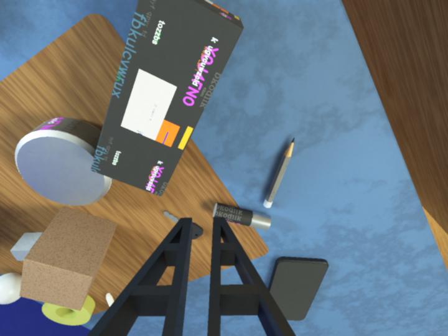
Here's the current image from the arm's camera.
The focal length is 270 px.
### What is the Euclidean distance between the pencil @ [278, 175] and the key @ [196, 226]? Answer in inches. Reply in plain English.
The distance of the pencil @ [278, 175] from the key @ [196, 226] is about 4.8 in.

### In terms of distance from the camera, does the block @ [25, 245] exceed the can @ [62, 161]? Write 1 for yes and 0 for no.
1

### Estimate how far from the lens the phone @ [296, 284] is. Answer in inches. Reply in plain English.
The phone @ [296, 284] has a depth from the camera of 15.3 in.

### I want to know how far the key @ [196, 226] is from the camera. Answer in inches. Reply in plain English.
The estimated depth of the key @ [196, 226] from the camera is 13.1 in.

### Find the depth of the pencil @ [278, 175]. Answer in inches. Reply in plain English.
The pencil @ [278, 175] appears at a camera distance of 11.2 in.

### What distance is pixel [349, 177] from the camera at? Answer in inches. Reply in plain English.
From the lens, pixel [349, 177] is about 11.6 in away.

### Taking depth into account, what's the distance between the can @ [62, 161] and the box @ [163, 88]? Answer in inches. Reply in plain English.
The direct distance between the can @ [62, 161] and the box @ [163, 88] works out to 5.1 in.

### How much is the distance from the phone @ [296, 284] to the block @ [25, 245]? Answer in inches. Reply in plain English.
The phone @ [296, 284] and the block @ [25, 245] are 14.0 in apart.

